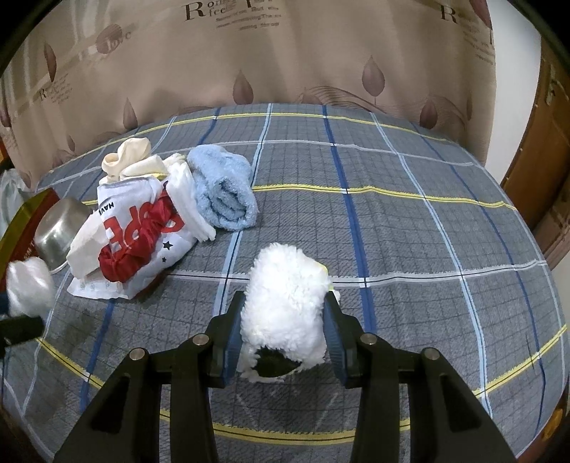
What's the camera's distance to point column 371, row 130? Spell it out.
Three hundred thirty millimetres
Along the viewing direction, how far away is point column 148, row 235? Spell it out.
One hundred forty-one millimetres
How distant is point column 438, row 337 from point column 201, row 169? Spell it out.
Two hundred thirty millimetres
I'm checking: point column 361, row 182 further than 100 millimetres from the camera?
Yes
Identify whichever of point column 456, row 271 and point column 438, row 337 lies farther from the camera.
Point column 456, row 271
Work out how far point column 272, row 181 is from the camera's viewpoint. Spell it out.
Two hundred thirty-four millimetres
